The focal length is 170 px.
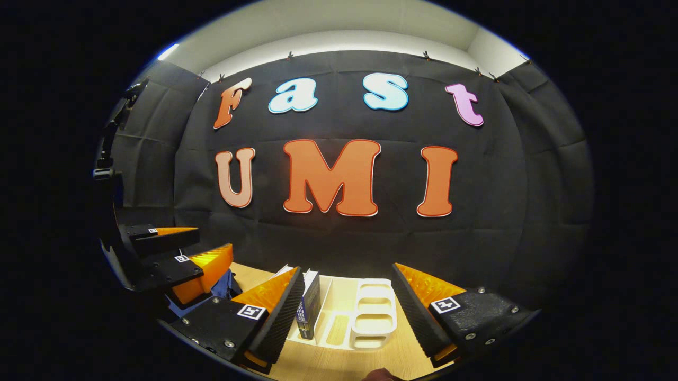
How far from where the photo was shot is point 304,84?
56.4cm

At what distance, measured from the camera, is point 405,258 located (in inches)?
23.82

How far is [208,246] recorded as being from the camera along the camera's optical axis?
0.736 m

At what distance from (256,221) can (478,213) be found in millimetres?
961

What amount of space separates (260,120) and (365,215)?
2.024 feet

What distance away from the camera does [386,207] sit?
0.576 m

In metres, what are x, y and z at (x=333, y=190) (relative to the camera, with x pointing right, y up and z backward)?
(-0.021, 0.020, -0.586)

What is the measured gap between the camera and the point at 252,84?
1.964ft

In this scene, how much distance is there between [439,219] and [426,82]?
2.119ft

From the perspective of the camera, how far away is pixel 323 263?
26.19 inches

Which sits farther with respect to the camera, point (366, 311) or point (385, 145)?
point (385, 145)

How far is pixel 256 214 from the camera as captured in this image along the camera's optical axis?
677mm

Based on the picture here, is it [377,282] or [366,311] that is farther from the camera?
[377,282]

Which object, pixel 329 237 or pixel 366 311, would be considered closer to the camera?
pixel 366 311

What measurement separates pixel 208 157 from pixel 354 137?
2.469ft

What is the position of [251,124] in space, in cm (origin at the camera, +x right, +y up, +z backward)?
(-38.9, 35.8, -61.5)

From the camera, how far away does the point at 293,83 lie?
57.1cm
